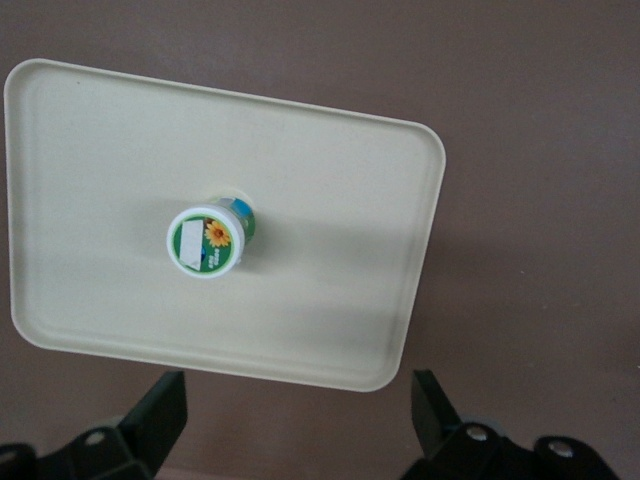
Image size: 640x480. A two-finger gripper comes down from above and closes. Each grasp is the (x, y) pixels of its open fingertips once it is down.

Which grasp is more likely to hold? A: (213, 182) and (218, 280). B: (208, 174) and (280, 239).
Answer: A

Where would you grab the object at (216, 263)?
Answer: [[181, 197], [247, 268]]

